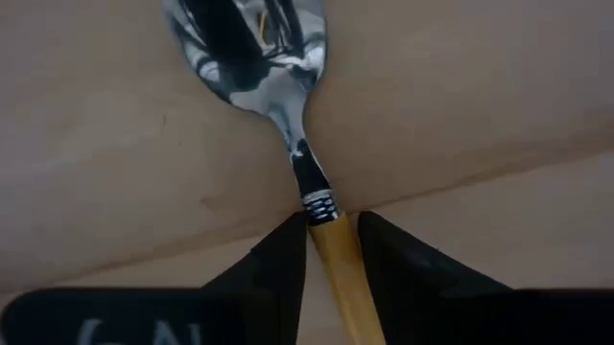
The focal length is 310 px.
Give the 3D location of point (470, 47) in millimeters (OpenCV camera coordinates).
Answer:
(42, -34, 81)

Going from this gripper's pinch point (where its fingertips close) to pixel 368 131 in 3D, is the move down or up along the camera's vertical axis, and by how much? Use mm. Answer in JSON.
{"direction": "up", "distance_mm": 32}

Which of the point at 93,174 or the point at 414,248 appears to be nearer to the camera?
the point at 414,248

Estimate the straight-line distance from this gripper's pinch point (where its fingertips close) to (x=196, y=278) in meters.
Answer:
0.054

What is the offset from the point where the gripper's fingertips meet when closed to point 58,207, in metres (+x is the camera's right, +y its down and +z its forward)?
(-0.100, -0.008, 0.000)

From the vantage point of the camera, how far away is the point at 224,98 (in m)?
0.088

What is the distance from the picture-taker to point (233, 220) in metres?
0.102

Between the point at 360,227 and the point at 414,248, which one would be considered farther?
the point at 360,227

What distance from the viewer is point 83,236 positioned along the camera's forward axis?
113mm

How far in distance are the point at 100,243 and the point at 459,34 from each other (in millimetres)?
136

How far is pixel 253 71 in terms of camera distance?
86 millimetres

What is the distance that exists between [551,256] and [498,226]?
0.020 m

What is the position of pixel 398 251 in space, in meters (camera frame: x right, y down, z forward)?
(0.022, 0.018, 0.074)

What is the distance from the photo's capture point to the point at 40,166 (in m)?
0.104

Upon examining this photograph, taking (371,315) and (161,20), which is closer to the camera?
(161,20)

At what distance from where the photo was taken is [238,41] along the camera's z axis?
0.275 feet

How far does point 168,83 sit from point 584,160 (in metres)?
0.122

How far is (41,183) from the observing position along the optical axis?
107 millimetres

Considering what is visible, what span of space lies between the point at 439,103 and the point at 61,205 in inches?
5.12

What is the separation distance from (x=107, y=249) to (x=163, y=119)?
0.059 meters

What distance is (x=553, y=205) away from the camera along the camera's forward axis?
9.4 centimetres

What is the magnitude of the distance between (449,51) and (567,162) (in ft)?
0.160

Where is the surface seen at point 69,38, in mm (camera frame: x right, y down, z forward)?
(-69, -40, 89)

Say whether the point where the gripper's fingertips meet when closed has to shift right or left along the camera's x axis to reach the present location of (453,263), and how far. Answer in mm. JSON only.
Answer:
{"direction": "right", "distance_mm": 22}

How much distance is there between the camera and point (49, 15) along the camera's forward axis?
87mm
